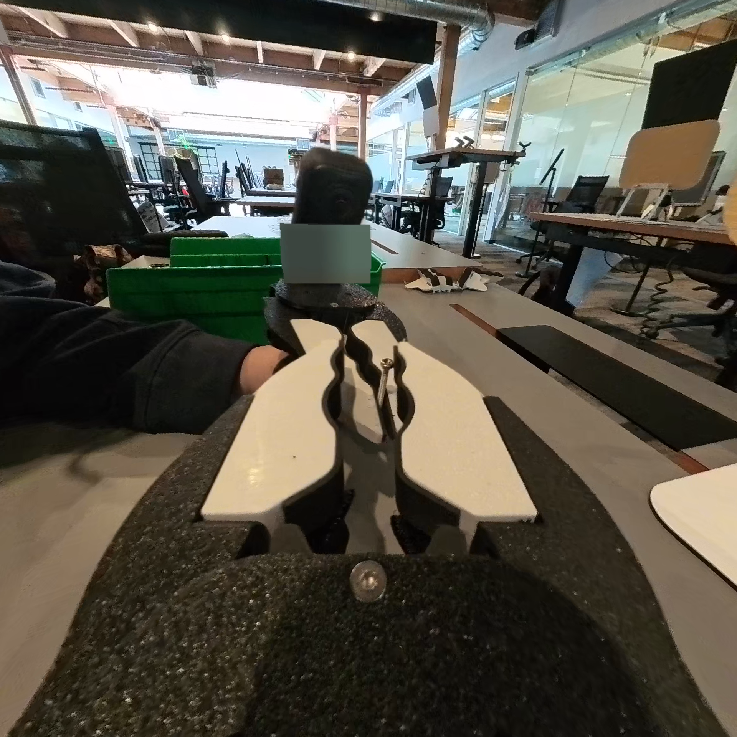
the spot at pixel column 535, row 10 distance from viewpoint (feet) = 13.4
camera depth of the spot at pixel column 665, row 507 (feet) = 0.7
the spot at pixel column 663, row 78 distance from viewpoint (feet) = 4.2
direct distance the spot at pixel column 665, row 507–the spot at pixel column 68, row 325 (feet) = 1.5
